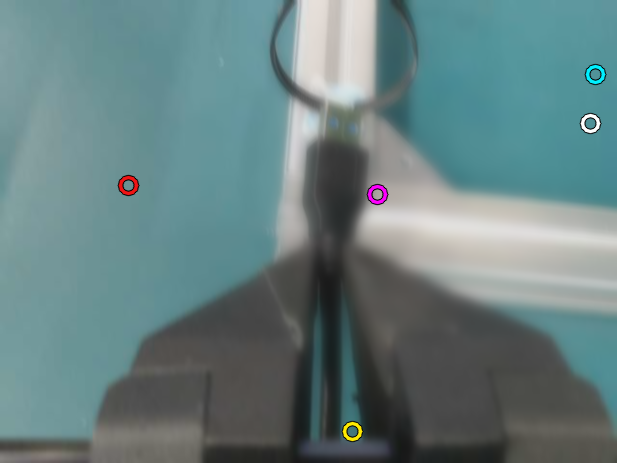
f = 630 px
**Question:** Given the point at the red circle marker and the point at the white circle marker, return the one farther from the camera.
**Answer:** point at the white circle marker

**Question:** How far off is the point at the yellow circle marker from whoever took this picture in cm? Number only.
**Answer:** 20.3

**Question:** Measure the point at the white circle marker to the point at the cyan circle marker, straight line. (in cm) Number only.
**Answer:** 2.8

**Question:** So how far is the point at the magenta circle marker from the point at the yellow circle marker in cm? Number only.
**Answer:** 7.8

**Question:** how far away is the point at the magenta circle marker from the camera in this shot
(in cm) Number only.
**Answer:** 20.9

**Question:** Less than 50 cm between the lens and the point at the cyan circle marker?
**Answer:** Yes

